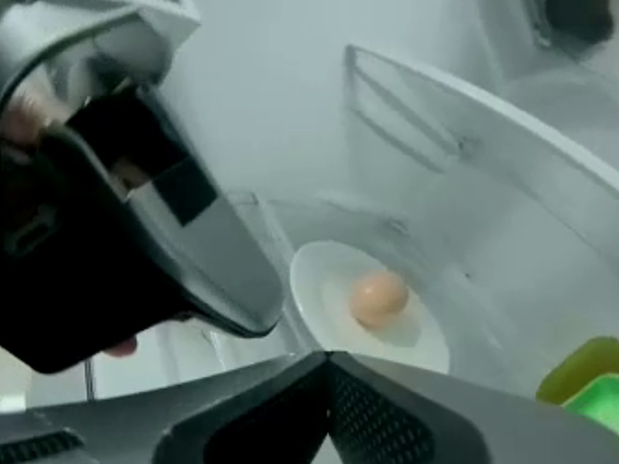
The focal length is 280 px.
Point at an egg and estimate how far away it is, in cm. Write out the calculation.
Location: (379, 296)
Opposite edges: (357, 320), (400, 277)
Span in pixels = √((400 - 357)² + (320 - 277)²) = 61 px
Real span ≈ 4.5 cm
Depth = focal length · real span / span in pixels = 280 · 4.5 / 61 = 20.7 cm
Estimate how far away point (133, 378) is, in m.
0.199
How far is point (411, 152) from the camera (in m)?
0.357
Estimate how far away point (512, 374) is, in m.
0.298
